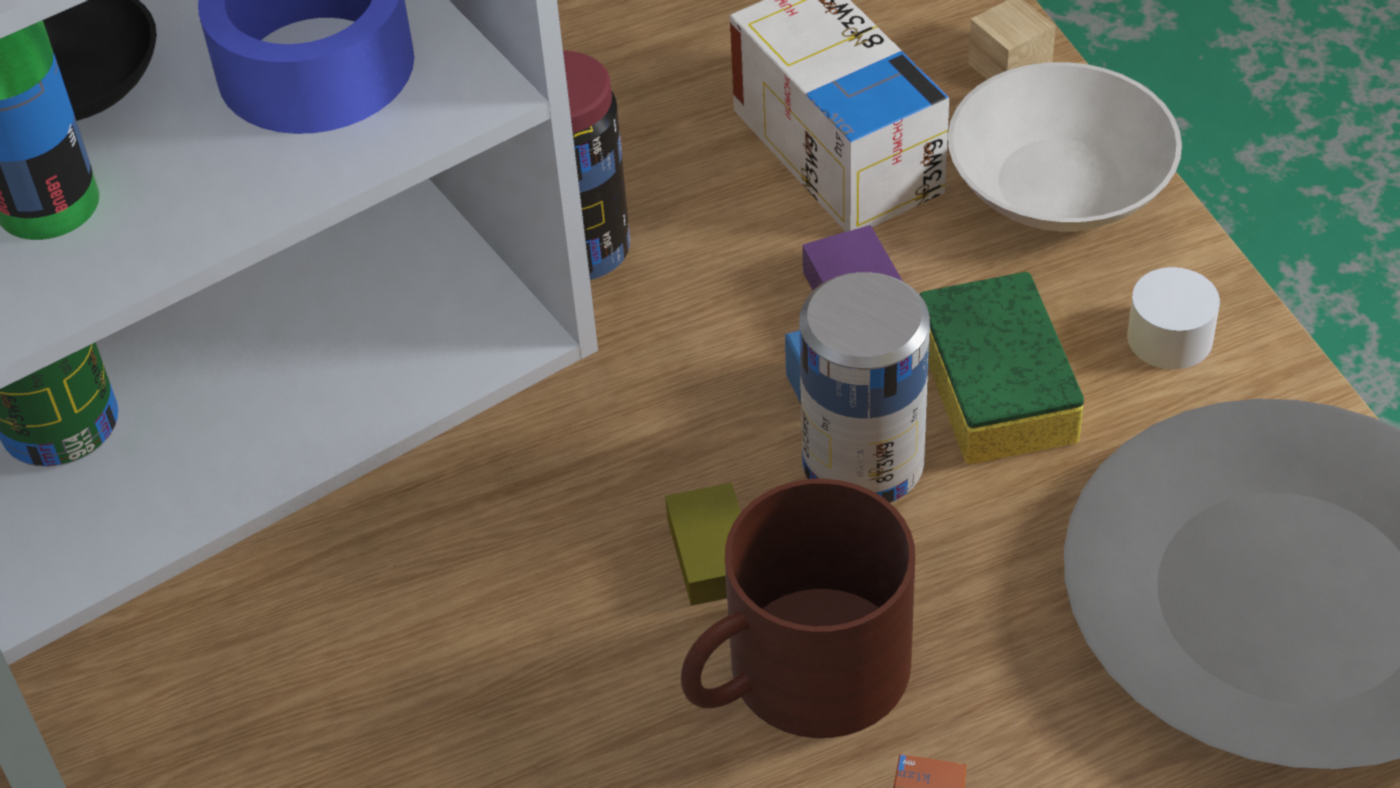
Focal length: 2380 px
Find the distance between the plate at 1250,579 and the camera. Reply in plain English. -> Somewhere near 1.23 m.
From the camera, how far is the mug at 814,581? Reply in plain English. -> The mug at 814,581 sits about 1.24 m away.
The cylinder at 1173,318 is how far from the camera? Reply in plain English. -> The cylinder at 1173,318 sits about 1.32 m away.
Judge whether the block at 702,538 lies more than 1.7 m away from the camera. Reply YES or NO. -> NO
